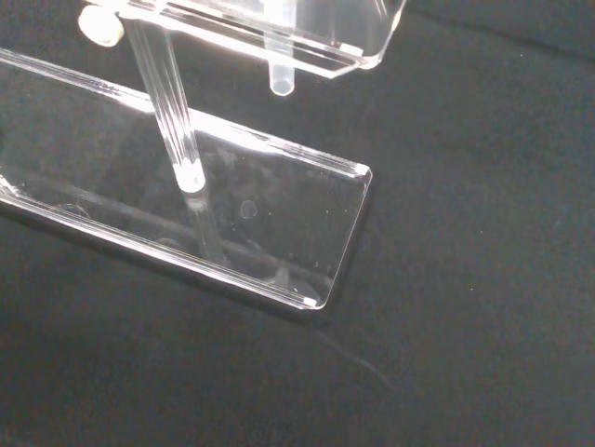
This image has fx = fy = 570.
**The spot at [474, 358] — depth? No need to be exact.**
It's about 0.30 metres away.

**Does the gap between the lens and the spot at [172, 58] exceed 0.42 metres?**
No.

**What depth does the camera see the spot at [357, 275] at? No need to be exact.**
Close to 0.32 metres.

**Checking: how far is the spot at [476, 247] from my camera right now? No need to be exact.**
Depth: 0.33 metres.

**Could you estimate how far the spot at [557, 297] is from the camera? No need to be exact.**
It's about 0.32 metres away.

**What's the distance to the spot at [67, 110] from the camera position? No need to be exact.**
Somewhere near 0.36 metres.

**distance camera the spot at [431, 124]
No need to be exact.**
0.37 metres, roughly.

